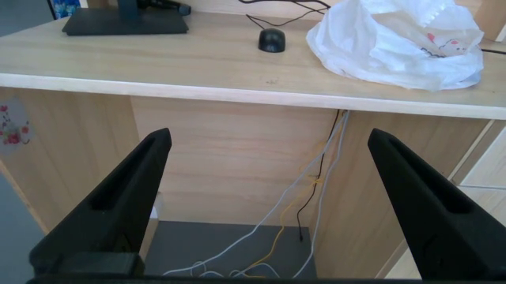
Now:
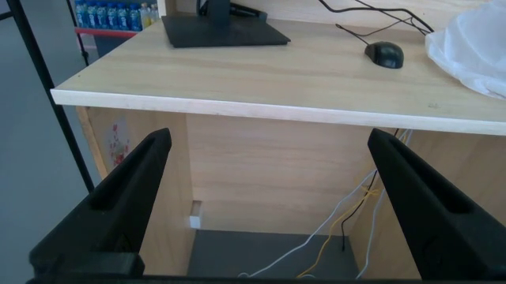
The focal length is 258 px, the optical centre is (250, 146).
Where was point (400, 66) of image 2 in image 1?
[282, 50]
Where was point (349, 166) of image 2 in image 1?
[294, 156]
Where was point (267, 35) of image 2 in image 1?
[169, 24]
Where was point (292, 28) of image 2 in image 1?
[208, 19]
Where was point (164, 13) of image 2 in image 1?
[86, 6]
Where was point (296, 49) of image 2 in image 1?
[193, 37]
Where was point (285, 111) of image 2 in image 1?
[128, 87]
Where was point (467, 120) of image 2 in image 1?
[299, 96]
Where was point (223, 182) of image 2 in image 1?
[175, 171]
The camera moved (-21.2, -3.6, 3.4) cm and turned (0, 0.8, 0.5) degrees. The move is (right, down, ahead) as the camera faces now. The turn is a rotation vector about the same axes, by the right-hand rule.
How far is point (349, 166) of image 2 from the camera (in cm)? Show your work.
In image 1: (294, 156)
Lens distortion: small
Corrected for the turn = (294, 156) rotated by (0, -0.8, -0.5) degrees = (290, 156)
Disparity in x = 290 − 349 = -59 px
Pixels from centre = 290 − 250 = 40 px
Depth = (focal length × move right − pixels from centre × move ahead) ÷ disparity = (258 × (-21.2) − 40 × 3.4) ÷ (-59) = (-5469.6 − 136) ÷ (-59) = -5605.6 ÷ (-59) = 95.0 cm
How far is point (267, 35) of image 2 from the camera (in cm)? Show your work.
In image 1: (169, 24)
Lens distortion: small
Corrected for the turn = (169, 24) rotated by (0, -0.8, -0.5) degrees = (164, 24)
Disparity in x = 164 − 267 = -103 px
Pixels from centre = 164 − 250 = -86 px
Depth = (focal length × move right − pixels from centre × move ahead) ÷ disparity = (258 × (-21.2) − (-86) × 3.4) ÷ (-103) = (-5469.6 − (-292.4)) ÷ (-103) = -5177.2 ÷ (-103) = 50.3 cm
